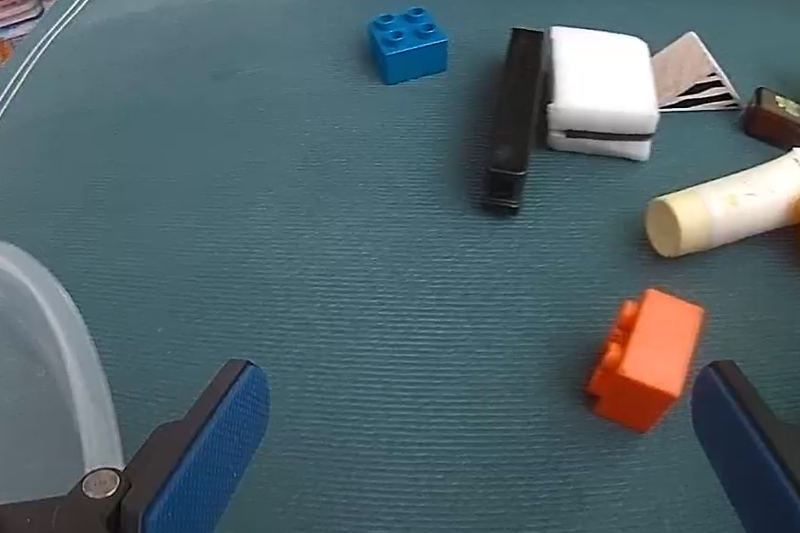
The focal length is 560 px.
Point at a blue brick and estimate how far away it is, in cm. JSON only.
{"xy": [409, 43], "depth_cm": 25.1}
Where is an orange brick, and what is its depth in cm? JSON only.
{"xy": [649, 359], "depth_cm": 14.5}
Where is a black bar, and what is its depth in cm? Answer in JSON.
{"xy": [515, 118], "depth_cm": 21.0}
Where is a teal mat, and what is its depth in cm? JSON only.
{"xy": [309, 154], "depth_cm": 23.0}
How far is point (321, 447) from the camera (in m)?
0.153
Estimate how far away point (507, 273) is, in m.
0.197
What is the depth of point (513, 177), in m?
0.194
